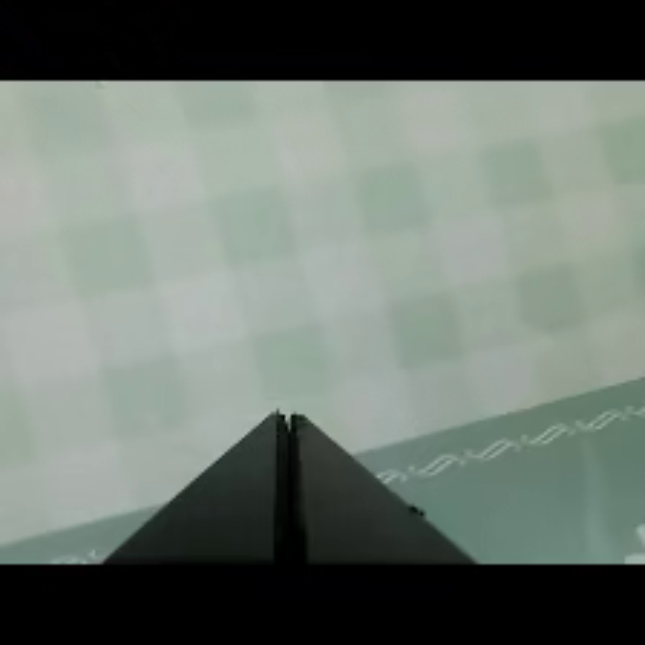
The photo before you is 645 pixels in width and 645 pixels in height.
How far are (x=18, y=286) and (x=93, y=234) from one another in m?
0.04

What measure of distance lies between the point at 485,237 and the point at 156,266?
0.18 metres

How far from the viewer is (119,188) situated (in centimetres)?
35.8

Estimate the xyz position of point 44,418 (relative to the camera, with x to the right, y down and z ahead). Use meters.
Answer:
(-0.127, 0.042, 0.343)

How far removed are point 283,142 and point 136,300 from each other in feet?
0.38

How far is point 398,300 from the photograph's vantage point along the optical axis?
0.38 metres

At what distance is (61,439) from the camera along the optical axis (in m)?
0.34

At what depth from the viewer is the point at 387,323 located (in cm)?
38.0

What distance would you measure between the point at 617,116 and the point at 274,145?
212 mm

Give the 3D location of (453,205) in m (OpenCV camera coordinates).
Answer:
(0.087, -0.073, 0.393)

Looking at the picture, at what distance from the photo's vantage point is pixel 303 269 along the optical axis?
0.37m

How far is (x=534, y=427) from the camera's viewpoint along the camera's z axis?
393 mm

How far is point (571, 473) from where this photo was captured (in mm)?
397

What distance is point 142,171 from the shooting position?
1.183 ft

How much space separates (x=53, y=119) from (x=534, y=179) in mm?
269

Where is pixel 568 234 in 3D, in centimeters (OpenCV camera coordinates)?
(15.7, -5.8, 40.5)

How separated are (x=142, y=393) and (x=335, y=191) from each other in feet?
0.49

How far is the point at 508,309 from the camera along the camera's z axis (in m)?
0.39
